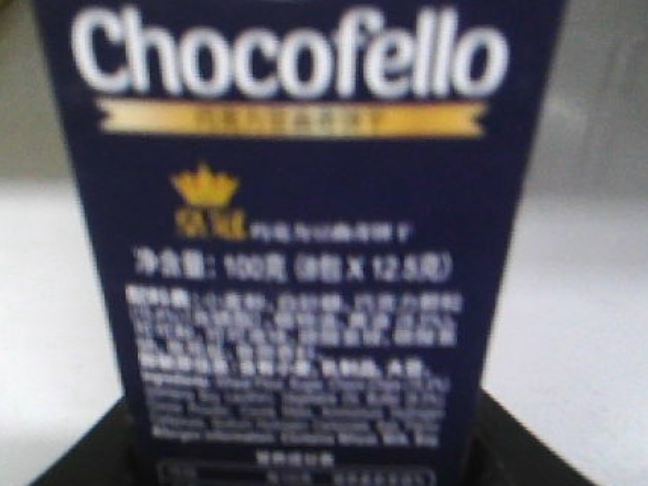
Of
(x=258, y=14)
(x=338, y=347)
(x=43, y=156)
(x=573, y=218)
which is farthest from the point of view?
(x=43, y=156)

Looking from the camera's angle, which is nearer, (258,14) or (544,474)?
(258,14)

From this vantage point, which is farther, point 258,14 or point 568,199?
point 568,199

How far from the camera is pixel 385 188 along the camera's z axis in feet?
0.232

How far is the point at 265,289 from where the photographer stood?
0.254ft

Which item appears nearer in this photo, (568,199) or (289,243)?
(289,243)

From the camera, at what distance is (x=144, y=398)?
3.45 inches

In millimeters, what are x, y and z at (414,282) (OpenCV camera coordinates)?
(9, 4, 77)

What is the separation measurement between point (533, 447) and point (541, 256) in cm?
9.0

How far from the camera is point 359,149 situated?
6.8cm

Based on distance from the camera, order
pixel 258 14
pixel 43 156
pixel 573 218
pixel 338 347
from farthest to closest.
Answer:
pixel 43 156, pixel 573 218, pixel 338 347, pixel 258 14

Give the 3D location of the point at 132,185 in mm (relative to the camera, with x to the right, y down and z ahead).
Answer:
(-18, -6, 71)

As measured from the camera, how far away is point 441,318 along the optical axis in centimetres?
8.0

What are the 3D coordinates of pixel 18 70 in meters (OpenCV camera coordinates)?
(-0.107, -0.060, 0.258)

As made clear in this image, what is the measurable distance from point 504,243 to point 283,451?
3.9cm

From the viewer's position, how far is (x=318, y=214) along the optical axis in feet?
0.237

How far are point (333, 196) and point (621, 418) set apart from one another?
94 millimetres

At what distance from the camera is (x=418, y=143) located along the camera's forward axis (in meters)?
0.068

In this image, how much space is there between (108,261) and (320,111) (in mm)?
28

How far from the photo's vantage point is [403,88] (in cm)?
6.5

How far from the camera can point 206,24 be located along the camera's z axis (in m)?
0.062

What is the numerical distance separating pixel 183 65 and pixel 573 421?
10.6 cm

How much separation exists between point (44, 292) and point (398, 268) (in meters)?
0.116
